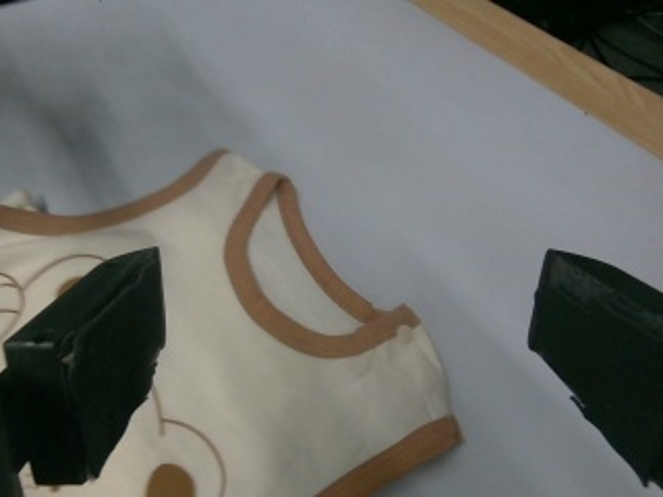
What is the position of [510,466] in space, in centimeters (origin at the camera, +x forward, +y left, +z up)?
(19.5, -7.6, -9.3)

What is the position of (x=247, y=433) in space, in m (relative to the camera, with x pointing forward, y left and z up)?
(0.196, 0.037, -0.082)

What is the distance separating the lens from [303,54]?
14.42 inches

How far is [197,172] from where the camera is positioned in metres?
0.28

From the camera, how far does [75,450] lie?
6.0 cm

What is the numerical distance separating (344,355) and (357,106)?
7.52 inches

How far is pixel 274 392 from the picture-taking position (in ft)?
0.68

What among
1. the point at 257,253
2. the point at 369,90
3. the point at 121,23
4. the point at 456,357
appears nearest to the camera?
the point at 456,357

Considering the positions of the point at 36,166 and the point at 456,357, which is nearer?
the point at 456,357

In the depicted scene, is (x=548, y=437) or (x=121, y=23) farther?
(x=121, y=23)

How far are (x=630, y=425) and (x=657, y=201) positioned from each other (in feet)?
0.89

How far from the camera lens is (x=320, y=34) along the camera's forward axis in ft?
1.26

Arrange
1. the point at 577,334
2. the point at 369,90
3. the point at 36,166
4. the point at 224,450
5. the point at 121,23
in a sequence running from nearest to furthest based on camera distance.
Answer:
the point at 577,334 → the point at 224,450 → the point at 36,166 → the point at 369,90 → the point at 121,23

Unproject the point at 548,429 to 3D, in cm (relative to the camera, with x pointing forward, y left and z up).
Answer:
(20.5, -9.5, -8.0)

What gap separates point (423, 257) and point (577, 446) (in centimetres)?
11.2

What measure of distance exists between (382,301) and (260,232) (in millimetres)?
80

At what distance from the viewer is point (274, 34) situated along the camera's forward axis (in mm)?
383

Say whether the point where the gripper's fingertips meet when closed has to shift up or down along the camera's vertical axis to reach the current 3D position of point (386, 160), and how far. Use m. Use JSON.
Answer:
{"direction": "up", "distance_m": 0.064}

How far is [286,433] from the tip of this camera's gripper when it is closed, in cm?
11.5

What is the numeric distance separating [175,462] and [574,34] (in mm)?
1771

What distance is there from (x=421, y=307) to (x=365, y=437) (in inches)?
2.87

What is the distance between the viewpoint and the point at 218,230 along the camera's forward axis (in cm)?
25.9

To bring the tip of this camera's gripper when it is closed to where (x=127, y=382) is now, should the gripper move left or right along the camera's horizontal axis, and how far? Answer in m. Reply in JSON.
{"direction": "left", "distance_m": 0.036}

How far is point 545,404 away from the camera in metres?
0.21

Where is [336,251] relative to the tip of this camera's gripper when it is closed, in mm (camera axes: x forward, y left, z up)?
(142, -1, 5)

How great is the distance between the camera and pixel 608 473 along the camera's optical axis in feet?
0.65

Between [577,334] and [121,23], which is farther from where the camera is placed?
[121,23]
